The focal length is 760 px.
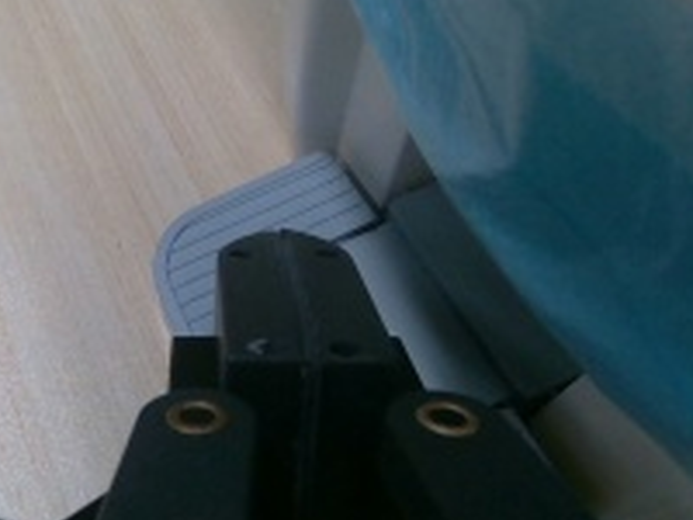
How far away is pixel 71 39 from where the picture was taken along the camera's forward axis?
0.156 meters

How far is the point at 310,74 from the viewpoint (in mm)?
106

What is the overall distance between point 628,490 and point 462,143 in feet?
0.178

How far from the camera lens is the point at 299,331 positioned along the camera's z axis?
78 millimetres

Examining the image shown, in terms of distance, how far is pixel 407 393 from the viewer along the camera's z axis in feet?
0.247

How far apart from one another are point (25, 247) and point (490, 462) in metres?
0.095

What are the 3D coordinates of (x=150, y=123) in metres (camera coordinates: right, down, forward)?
(-0.039, -0.028, 0.147)

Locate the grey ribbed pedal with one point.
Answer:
(247, 230)

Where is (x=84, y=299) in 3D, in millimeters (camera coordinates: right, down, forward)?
(-45, 7, 125)

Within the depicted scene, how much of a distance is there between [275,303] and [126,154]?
2.90 inches

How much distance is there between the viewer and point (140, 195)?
138mm

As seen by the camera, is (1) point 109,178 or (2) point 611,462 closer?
(2) point 611,462

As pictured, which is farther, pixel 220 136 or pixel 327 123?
pixel 220 136

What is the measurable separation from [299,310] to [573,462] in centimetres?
4.4

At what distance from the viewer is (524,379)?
9.7 cm

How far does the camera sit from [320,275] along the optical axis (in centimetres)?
8.9

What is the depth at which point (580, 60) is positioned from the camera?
0.065 m

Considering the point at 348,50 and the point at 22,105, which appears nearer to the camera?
the point at 348,50
